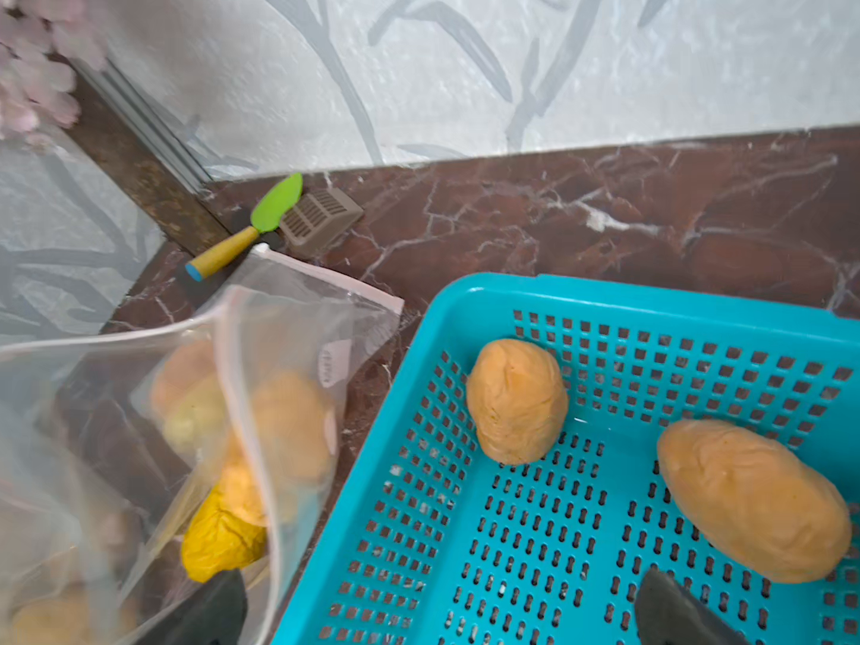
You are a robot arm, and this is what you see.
<question>What does the arm have to do, in the gripper's frame, to bring its fingertips to the teal basket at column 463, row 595? A rough figure will do.</question>
<answer>You'd move 1 inch to the right, 7 inches down and 4 inches forward.</answer>
<question>Can you tell me the distance from the gripper's fingers to the wrinkled yellow potato at column 761, row 503? A rough figure will do.</question>
<answer>7 inches, roughly.</answer>
